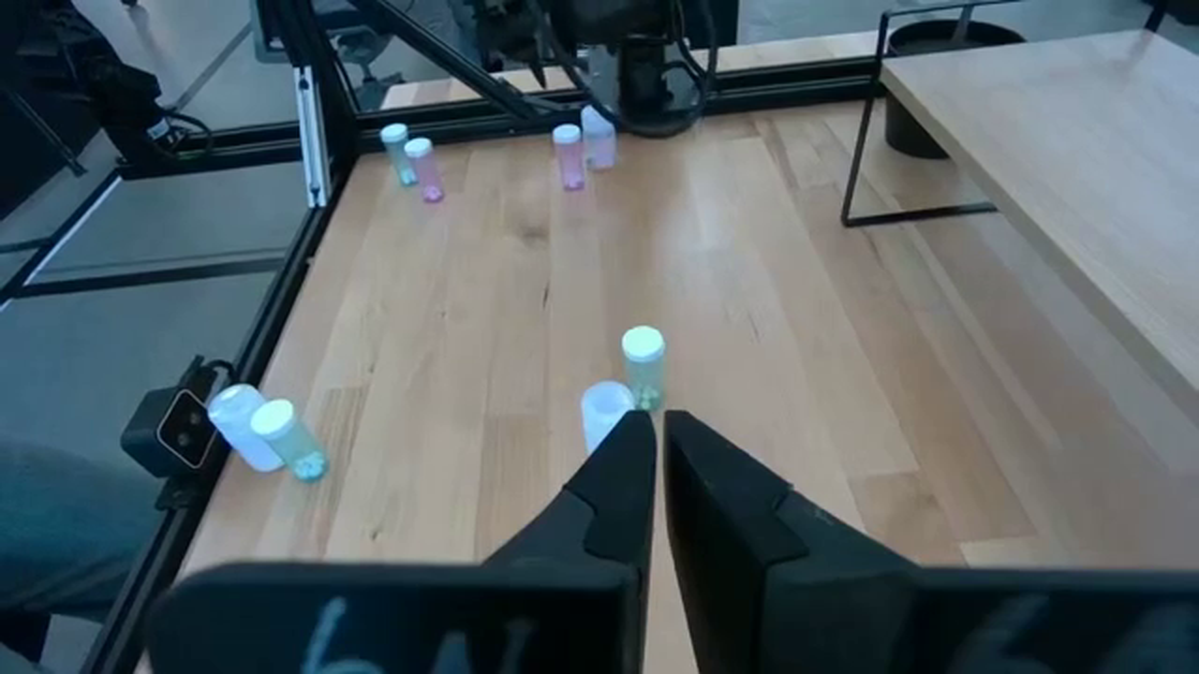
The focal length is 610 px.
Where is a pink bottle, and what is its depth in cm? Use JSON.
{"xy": [568, 137], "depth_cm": 59.3}
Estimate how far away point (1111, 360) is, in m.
0.422
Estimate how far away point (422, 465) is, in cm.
41.8
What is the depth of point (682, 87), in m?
0.728
